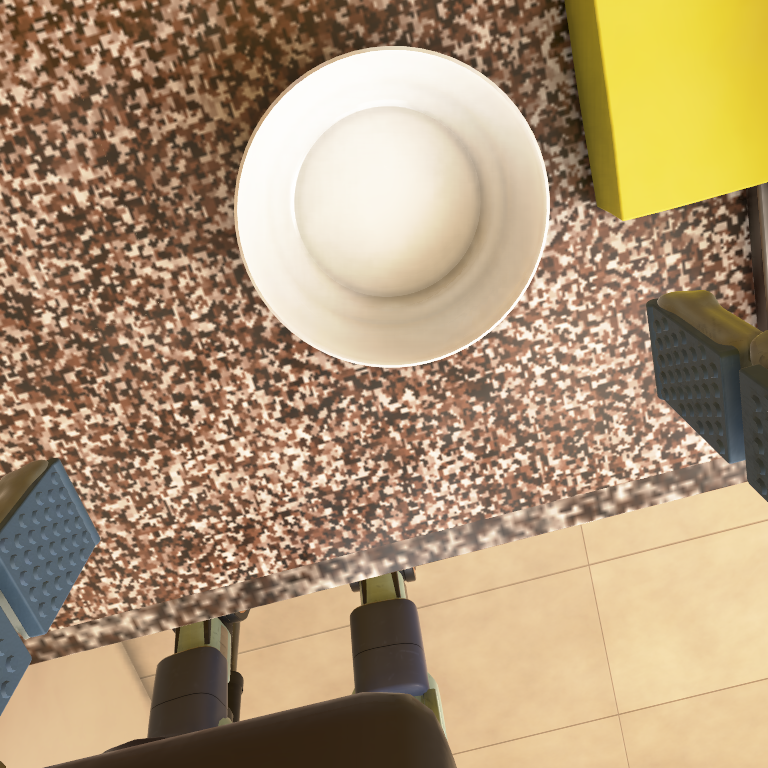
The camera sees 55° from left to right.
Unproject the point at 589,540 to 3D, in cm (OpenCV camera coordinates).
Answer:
(44.9, 34.2, 159.9)

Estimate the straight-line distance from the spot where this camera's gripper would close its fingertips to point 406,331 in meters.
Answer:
0.226

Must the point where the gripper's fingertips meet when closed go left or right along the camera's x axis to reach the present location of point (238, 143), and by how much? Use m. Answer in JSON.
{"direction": "left", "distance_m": 0.070}

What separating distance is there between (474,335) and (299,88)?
0.143 metres

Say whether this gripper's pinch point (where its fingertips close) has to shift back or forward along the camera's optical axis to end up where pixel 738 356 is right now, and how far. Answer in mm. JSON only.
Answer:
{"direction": "back", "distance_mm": 40}

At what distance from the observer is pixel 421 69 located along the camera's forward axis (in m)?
0.338

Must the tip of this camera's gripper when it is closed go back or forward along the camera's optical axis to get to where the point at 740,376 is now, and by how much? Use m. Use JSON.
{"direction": "back", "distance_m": 0.046}

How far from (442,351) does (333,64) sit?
0.144 meters

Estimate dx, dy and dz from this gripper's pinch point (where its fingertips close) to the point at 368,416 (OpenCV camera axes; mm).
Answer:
(-3, 10, 272)

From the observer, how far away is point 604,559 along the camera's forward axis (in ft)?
5.311

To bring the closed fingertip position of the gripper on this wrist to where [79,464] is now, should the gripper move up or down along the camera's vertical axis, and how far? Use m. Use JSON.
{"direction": "down", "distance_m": 0.039}

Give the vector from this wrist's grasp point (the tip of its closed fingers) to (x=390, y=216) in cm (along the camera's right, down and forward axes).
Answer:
(0.9, -10.0, 22.3)

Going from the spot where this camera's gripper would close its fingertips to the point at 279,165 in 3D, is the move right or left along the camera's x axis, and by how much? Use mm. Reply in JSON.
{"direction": "left", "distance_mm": 47}

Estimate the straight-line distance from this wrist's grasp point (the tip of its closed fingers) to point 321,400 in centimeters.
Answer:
26.9

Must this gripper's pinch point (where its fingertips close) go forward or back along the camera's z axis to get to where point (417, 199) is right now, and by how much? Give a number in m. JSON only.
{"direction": "forward", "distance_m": 0.221}

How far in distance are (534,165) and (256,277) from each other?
14.3 cm

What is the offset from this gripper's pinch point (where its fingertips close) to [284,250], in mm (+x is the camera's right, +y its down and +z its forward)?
(-47, -80, 216)

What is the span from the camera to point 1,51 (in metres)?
0.364

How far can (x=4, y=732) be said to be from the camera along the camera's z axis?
118.5 cm

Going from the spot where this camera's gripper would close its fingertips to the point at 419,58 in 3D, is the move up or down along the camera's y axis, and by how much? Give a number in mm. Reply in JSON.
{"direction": "up", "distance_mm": 154}
